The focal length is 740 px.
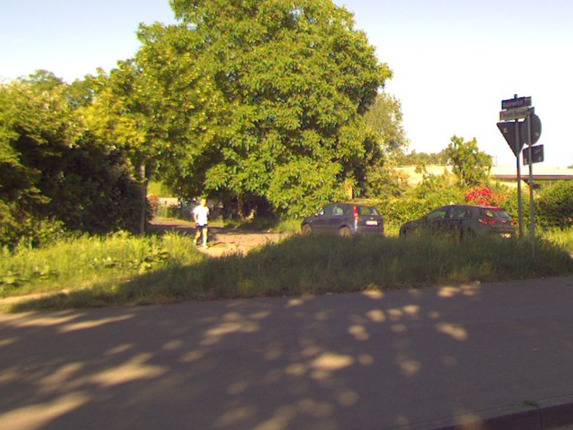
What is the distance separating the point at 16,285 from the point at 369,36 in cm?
3009

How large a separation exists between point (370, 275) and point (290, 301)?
8.38ft

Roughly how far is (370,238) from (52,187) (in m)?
7.40

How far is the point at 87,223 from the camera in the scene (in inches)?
618

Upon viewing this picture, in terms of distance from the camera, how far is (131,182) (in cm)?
2194

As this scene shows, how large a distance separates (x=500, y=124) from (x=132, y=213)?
33.7 feet

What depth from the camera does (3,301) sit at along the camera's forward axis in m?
9.01

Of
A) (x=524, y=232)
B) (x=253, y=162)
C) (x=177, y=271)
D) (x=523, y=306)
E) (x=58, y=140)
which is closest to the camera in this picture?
(x=523, y=306)

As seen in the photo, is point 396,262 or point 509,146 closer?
point 396,262

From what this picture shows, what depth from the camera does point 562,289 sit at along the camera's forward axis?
375 inches

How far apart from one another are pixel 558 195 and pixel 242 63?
17114 mm

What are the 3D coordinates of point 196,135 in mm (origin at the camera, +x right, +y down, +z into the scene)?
(-2885, -2520, 24775)

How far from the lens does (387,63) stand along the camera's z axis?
134 ft

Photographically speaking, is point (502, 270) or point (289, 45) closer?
point (502, 270)

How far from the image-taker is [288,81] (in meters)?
35.7

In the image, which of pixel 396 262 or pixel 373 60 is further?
pixel 373 60

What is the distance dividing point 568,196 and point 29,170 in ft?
58.6

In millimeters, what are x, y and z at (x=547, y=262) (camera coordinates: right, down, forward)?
(4699, 822, 12760)

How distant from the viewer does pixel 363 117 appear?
40.4 meters

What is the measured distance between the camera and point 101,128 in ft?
61.2

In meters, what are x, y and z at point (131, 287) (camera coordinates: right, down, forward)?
(-1.94, 0.89, 9.94)

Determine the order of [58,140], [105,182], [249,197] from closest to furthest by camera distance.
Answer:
[58,140] < [105,182] < [249,197]

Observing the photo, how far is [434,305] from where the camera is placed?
8.43m
